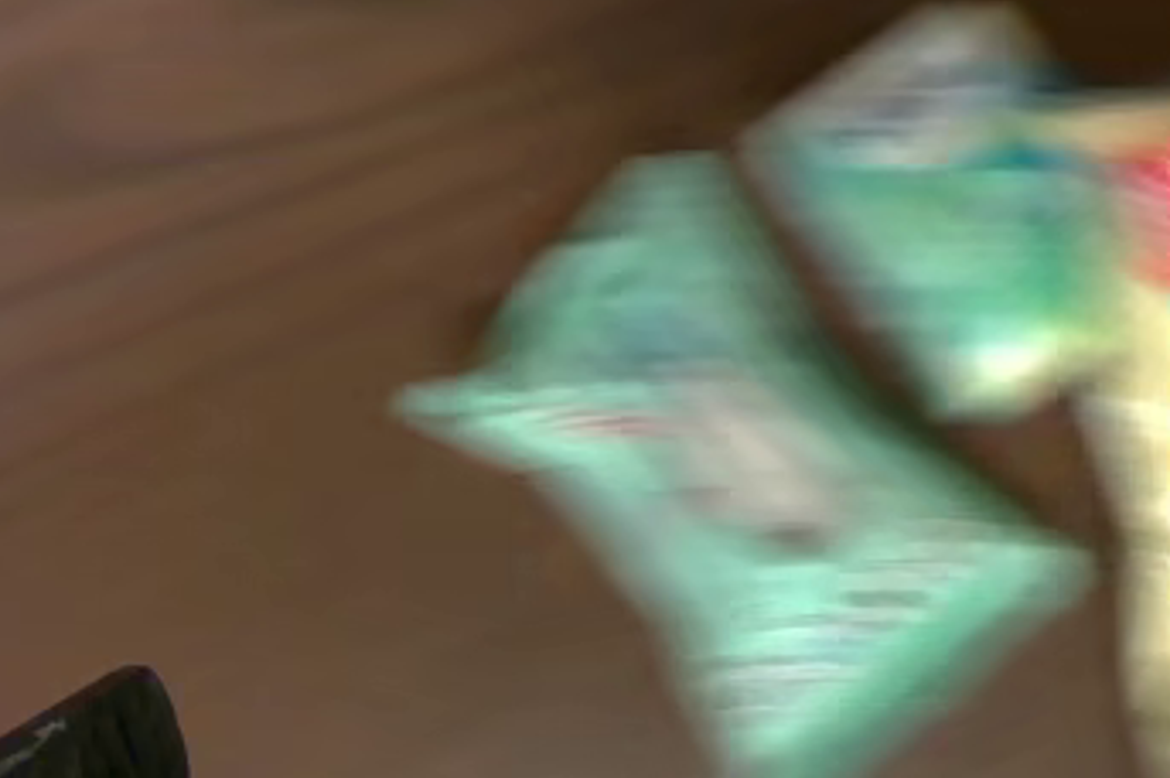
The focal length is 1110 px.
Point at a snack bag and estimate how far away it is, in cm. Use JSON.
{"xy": [834, 574], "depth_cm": 22.2}
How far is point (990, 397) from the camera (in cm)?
23.4
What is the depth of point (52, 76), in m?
0.27
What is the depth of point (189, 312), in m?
0.26
